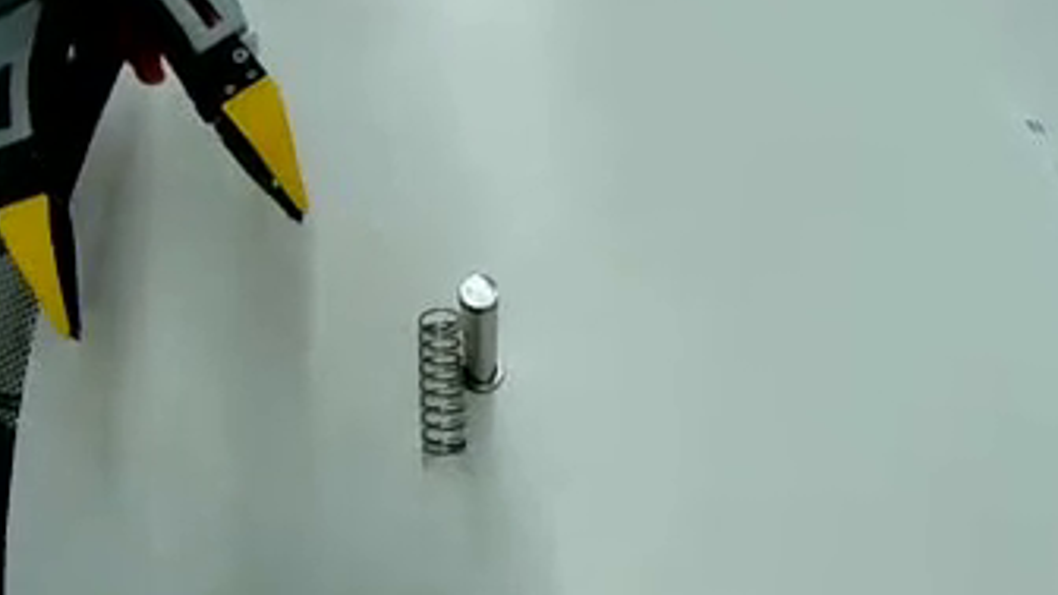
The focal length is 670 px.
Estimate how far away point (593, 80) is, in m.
0.317
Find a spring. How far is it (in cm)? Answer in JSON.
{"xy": [439, 335], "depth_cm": 23.5}
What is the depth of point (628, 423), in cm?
23.7
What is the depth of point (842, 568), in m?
0.220
